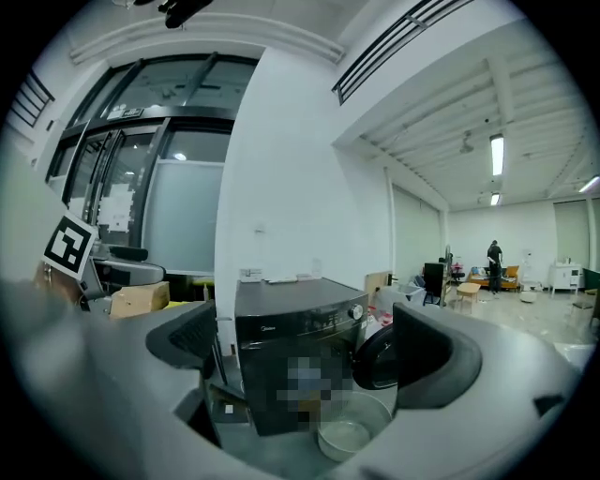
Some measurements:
**I need to know if point <322, 198> is closer than 70 centimeters to the camera. Answer yes or no.**
No

**I need to know if point <272, 112> is closer than 90 centimeters to the camera. Answer yes or no.**
No

**I need to know if point <259, 263> is closer than 60 centimeters to the camera. Answer yes or no.**
No

**I need to know if point <365, 322> is closer than 40 centimeters to the camera. Answer yes or no.**
No

**I need to know if point <222, 154> is closer than 300 centimeters to the camera. Answer yes or no.**
Yes

**I need to know if point <418, 219> is closer than 400 centimeters to the camera. Answer yes or no.**
Yes

